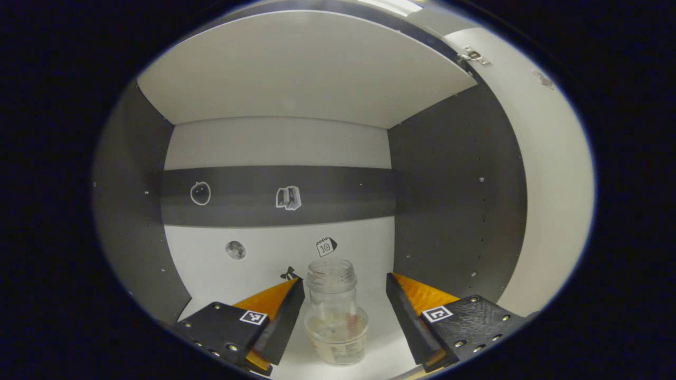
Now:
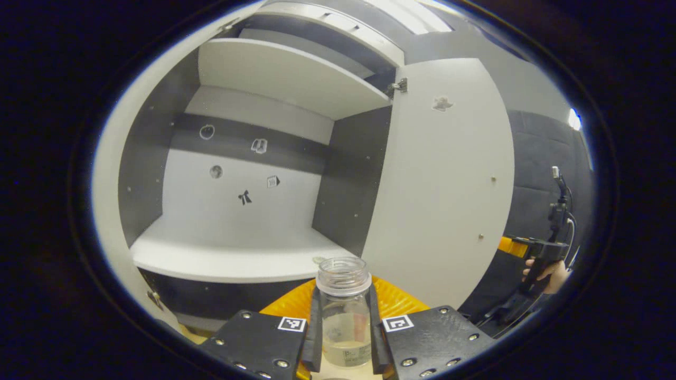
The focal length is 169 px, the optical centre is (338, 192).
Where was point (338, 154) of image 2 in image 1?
[413, 177]
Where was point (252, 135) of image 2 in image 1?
[270, 184]
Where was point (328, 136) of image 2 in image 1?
[386, 155]
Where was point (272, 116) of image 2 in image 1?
[292, 146]
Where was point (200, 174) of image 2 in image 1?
[217, 256]
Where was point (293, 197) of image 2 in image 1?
[363, 257]
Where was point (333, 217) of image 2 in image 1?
[430, 278]
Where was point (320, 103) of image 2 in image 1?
[360, 107]
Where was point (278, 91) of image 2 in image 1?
[285, 103]
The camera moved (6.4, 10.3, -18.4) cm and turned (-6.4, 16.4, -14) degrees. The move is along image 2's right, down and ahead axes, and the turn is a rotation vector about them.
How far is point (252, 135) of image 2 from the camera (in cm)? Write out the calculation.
Match in image 1: (270, 184)
Lens distortion: too large to triangulate
Estimated depth ≈ 41.9 cm
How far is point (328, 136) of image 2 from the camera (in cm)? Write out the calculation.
Match in image 1: (386, 155)
Lens distortion: too large to triangulate
Estimated depth ≈ 56.9 cm
